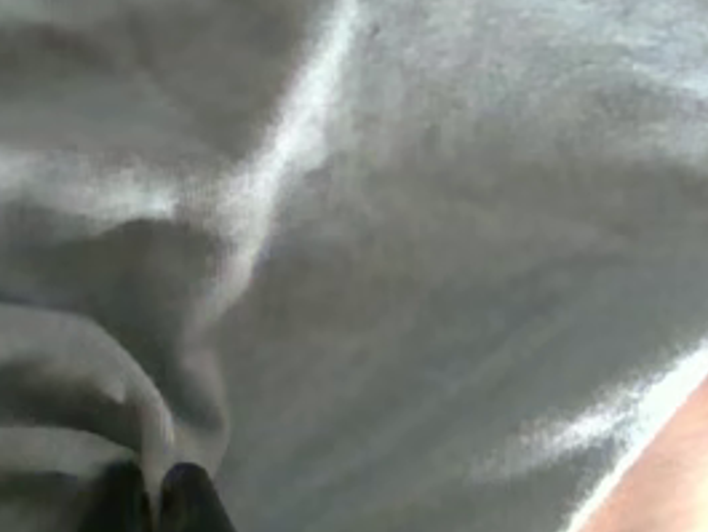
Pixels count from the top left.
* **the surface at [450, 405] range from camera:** 234 mm
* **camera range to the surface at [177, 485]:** 85 mm
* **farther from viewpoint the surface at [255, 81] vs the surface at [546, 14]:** the surface at [546, 14]
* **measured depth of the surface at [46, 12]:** 140 mm
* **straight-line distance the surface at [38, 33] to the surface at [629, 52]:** 160 mm
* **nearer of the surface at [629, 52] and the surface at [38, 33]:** the surface at [38, 33]
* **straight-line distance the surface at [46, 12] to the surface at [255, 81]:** 43 mm
